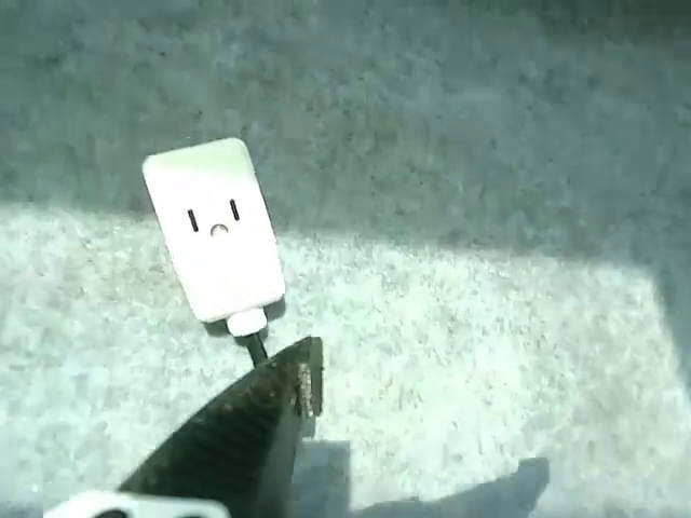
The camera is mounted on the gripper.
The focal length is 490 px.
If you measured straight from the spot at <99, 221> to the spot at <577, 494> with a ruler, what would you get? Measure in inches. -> 8.2 inches
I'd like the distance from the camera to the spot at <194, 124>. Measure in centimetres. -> 16.5 centimetres
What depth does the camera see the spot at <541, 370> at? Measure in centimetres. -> 19.8 centimetres
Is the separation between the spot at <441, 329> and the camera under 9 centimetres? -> No
